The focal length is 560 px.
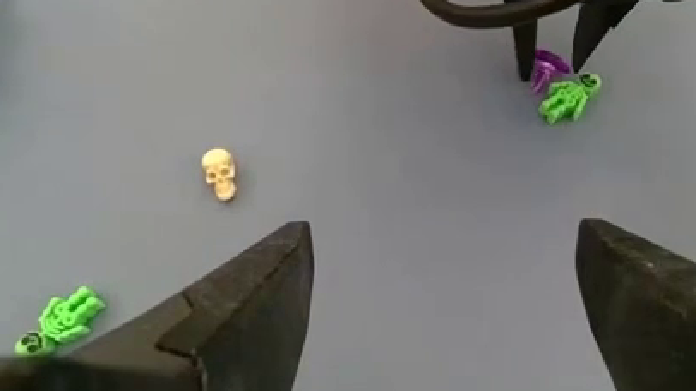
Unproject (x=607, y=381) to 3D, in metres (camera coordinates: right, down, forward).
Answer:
(0.107, 0.076, 0.224)

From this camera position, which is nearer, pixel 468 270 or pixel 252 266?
pixel 252 266

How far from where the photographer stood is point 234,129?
0.284 meters

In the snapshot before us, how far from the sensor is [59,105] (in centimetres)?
29.8

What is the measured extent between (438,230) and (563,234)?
58 mm

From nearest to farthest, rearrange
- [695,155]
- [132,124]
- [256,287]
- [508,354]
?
[256,287] < [508,354] < [695,155] < [132,124]

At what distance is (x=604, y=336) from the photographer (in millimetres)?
93

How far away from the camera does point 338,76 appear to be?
293 millimetres

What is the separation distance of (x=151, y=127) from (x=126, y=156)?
0.063ft

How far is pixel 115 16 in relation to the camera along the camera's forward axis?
1.054 feet

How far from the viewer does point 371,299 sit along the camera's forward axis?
0.804 feet

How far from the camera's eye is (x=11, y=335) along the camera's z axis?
25.2 cm

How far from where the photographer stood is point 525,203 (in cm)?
25.7

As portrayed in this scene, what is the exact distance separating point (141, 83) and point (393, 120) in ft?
0.445

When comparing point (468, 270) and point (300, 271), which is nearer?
point (300, 271)

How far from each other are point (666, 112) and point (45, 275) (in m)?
0.309

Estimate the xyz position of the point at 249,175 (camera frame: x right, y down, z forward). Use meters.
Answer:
(-0.047, -0.010, 0.273)

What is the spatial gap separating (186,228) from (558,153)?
0.596ft

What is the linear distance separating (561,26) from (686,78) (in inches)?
2.81

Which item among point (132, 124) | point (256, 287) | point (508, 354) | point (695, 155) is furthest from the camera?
point (132, 124)

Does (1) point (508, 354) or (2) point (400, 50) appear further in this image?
(2) point (400, 50)

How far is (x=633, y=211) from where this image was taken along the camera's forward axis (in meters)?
0.251

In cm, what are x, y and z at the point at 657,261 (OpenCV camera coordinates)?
(5.0, 1.1, 8.6)
